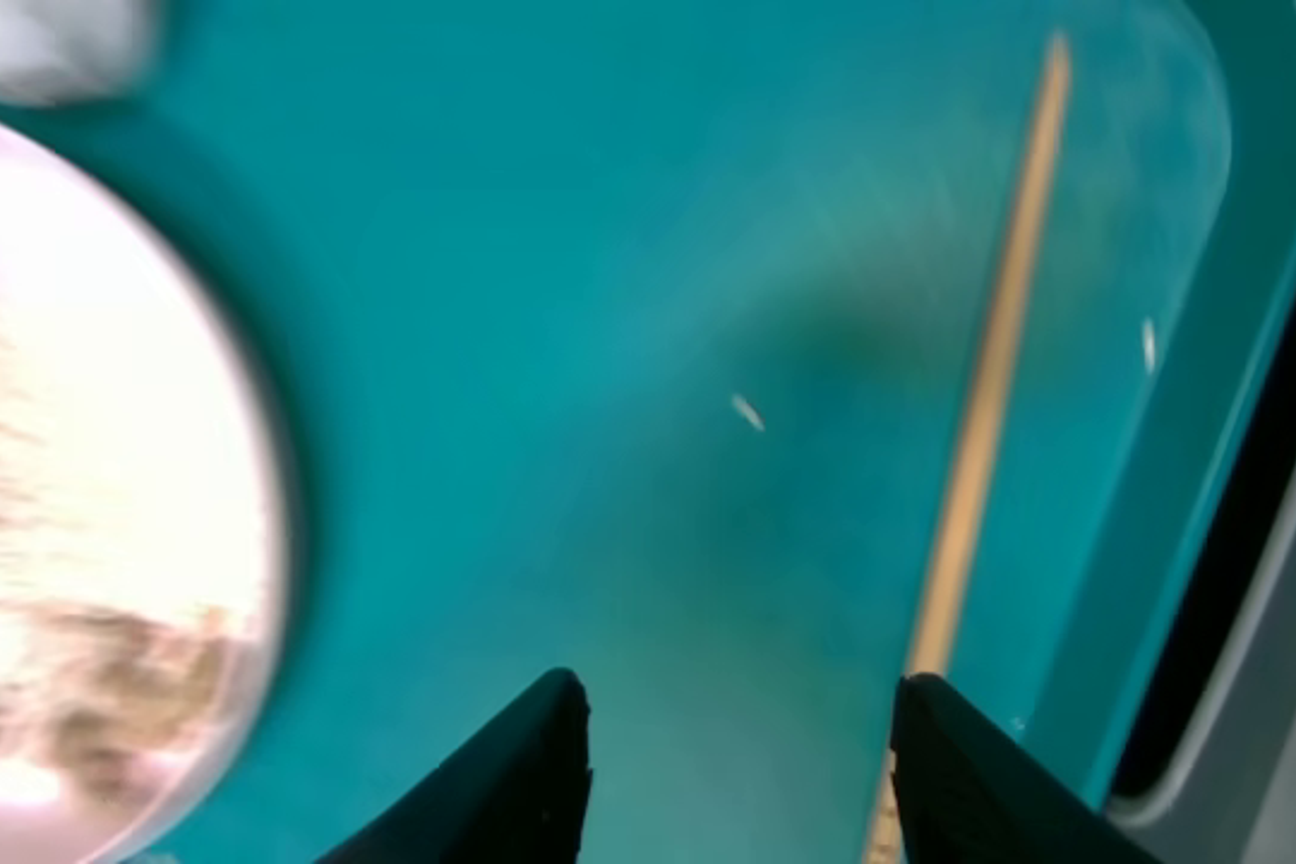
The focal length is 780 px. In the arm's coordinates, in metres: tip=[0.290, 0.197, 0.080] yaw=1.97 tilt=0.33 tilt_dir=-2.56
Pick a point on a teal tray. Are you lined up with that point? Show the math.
Teal tray: pixel (579, 217)
Going straight down, the gripper lands at: (764, 539)
Gap right in the picture ≈ -0.043 m
Gap up in the picture ≈ 0.073 m
Picture right, in the arm's axes = (cos(yaw), sin(yaw)) = (cos(1.97), sin(1.97)) = (-0.389, 0.921)
Picture up, in the arm's axes = (-sin(yaw), cos(yaw)) = (-0.921, -0.389)
Move = gap right × picture right + gap up × picture up = -0.043 × (-0.389, 0.921) + 0.073 × (-0.921, -0.389) = (-0.051, -0.068) m
Target = tip + move = (0.290, 0.197) + (-0.051, -0.068) = (0.239, 0.129) m
Distance to move = √((-0.051)² + (-0.068)²) = 0.085 m
Lined up (within 0.02 m)? 0.085 ≥ 0.02, so no
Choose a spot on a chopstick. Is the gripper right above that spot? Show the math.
Chopstick: pixel (982, 421)
Going straight down, the gripper lands at: (764, 539)
Gap right in the picture ≈ 0.049 m
Gap up in the picture ≈ 0.028 m
Picture right, in the arm's axes = (cos(yaw), sin(yaw)) = (cos(1.97), sin(1.97)) = (-0.389, 0.921)
Picture up, in the arm's axes = (-sin(yaw), cos(yaw)) = (-0.921, -0.389)
Move = gap right × picture right + gap up × picture up = 0.049 × (-0.389, 0.921) + 0.028 × (-0.921, -0.389) = (-0.045, 0.034) m
Target = tip + move = (0.290, 0.197) + (-0.045, 0.034) = (0.245, 0.231) m
Distance to move = √((-0.045)² + 0.034²) = 0.056 m
Lined up (within 0.02 m)? 0.056 ≥ 0.02, so no
